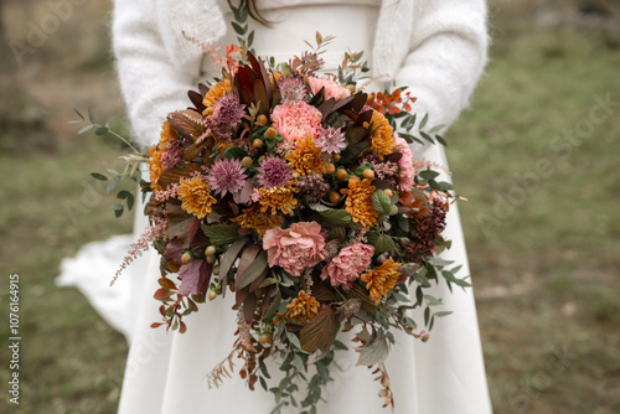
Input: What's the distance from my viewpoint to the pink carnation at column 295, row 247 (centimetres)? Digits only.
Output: 85.6
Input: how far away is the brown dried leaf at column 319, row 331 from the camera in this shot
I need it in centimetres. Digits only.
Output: 88.6
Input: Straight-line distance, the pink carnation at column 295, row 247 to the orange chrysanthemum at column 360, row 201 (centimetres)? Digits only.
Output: 8.2
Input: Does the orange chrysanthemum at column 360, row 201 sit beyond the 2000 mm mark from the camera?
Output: no
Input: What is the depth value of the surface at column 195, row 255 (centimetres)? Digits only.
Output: 90.9
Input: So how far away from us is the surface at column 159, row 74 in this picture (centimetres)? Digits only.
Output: 107.3
